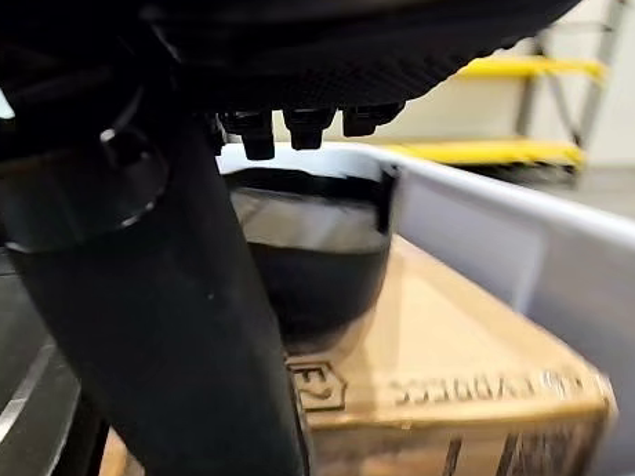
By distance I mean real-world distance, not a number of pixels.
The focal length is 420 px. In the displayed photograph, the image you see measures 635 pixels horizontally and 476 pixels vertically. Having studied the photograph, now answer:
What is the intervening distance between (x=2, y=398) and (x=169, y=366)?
0.141 metres

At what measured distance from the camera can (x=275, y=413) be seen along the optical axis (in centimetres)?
8.0

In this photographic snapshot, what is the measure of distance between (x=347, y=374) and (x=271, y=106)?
0.099 meters

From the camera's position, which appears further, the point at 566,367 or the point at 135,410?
the point at 566,367

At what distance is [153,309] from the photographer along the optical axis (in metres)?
0.060

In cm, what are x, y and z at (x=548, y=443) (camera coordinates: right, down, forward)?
(7.1, 6.4, 13.6)

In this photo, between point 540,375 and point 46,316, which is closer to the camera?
point 46,316

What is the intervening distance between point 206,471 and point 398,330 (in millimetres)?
104

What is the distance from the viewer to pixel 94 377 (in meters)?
0.063

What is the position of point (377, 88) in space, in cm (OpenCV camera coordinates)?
(0.9, -2.4, 7.0)

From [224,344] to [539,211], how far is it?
177mm

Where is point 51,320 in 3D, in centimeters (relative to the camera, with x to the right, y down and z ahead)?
(-4.0, 1.3, 5.9)

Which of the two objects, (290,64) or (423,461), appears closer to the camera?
(290,64)

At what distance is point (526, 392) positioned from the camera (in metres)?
0.138

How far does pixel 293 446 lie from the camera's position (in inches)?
3.38

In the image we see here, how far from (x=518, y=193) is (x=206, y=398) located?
19.2 cm

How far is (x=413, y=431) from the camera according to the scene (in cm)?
12.5

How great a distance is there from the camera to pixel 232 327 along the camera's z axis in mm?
69

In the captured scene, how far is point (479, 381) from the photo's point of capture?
141 mm

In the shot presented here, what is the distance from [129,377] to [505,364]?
129 mm

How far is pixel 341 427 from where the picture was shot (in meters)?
0.121
